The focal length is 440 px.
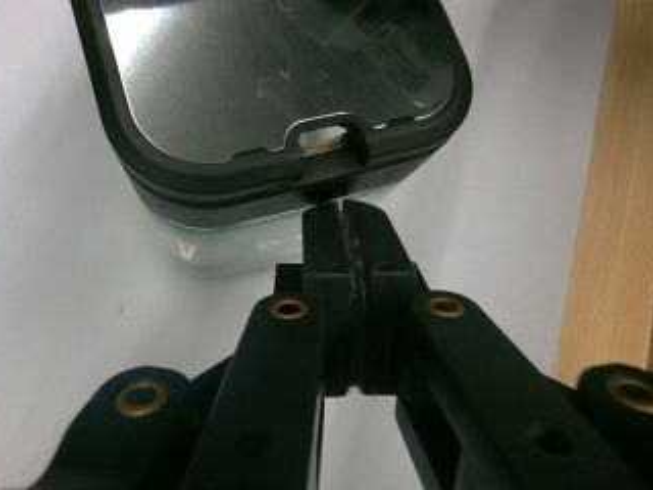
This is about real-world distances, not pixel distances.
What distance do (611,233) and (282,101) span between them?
0.194 metres

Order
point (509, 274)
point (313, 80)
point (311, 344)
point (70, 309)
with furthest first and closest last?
point (509, 274) > point (70, 309) > point (313, 80) > point (311, 344)

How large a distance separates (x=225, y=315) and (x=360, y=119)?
94mm

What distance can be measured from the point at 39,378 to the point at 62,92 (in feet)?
0.331

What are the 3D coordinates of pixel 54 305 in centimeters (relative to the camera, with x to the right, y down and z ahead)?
(-8.9, 2.0, 14.0)

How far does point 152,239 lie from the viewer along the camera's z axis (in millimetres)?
153

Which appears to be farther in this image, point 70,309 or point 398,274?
point 70,309

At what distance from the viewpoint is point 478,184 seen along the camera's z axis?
19.2 centimetres

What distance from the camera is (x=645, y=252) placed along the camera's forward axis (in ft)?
0.705

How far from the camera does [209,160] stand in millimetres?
76

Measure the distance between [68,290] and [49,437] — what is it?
0.045 meters

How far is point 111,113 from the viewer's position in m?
0.075

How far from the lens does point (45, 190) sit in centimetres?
14.8

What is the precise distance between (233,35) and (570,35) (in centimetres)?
21.6

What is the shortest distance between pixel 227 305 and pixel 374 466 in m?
0.075

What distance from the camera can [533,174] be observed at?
0.201 m

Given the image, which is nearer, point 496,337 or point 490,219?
point 496,337

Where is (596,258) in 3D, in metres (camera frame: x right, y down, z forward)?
(0.123, 0.006, 0.206)

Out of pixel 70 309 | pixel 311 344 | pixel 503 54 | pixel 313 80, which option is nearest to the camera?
pixel 311 344

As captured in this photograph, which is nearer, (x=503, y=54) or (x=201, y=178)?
(x=201, y=178)

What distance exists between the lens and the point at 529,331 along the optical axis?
0.592 ft

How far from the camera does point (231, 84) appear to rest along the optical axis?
0.080 m

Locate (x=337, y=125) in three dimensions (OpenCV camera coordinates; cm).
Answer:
(0.2, -2.3, 8.4)
